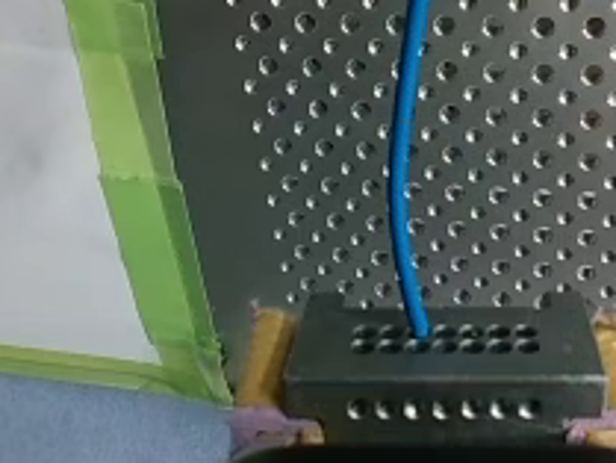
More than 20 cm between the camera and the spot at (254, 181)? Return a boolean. true
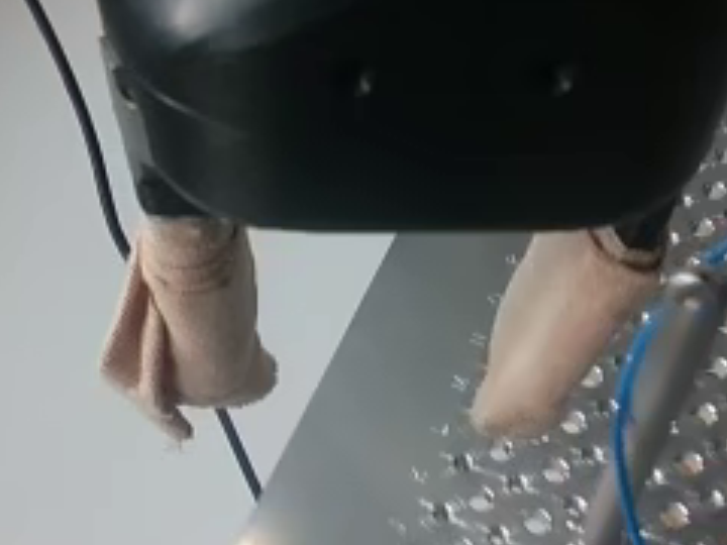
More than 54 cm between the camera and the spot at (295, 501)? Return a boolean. false
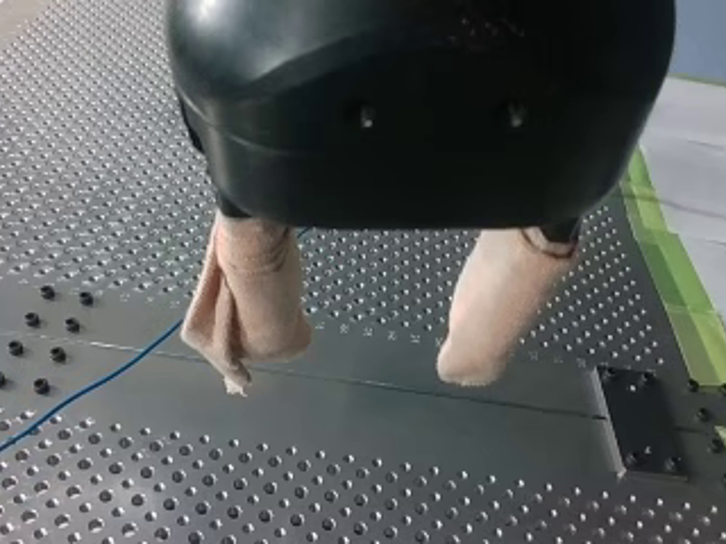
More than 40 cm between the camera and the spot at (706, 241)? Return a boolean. true
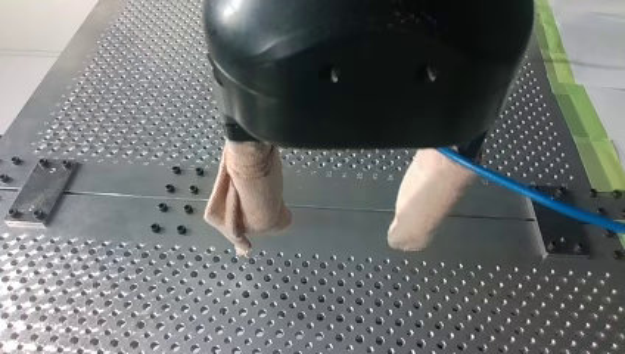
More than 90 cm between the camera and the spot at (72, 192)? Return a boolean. false
